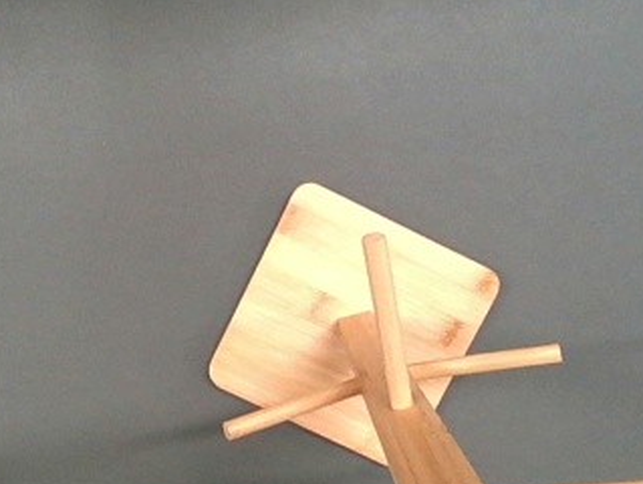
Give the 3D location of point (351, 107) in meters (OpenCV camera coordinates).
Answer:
(0.019, -0.092, 0.550)

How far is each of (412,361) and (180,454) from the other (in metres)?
0.183

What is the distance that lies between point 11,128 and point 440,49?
0.993 ft

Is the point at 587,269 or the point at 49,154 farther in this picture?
the point at 587,269

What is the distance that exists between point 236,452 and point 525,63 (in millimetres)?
342

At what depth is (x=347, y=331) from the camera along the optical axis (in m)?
0.516

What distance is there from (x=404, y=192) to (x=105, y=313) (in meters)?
0.229

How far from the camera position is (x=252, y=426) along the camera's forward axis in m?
0.394

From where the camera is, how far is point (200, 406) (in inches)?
22.14

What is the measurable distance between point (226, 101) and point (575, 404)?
1.089ft

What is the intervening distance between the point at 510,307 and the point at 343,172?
0.154 metres

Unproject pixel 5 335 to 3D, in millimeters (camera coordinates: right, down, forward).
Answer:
(-231, 68, 547)

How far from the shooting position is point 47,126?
0.536 m

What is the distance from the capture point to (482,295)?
55.9cm

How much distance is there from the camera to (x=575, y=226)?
57.0 centimetres

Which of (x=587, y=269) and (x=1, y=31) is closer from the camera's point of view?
(x=1, y=31)

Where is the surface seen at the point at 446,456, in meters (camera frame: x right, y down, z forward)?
(0.044, 0.077, 0.282)

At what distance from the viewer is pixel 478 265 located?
1.831 ft

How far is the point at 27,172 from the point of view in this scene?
53.7 cm

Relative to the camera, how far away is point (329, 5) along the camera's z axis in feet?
1.782
